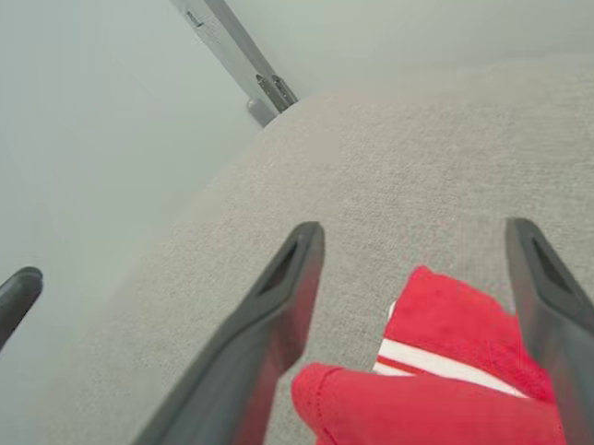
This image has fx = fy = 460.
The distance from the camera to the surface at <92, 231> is 922 millimeters.
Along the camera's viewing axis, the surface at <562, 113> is 277 millimeters out.
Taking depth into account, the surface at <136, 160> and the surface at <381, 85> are 629 millimeters apart.
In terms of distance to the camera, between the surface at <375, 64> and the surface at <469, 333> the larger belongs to the surface at <375, 64>.
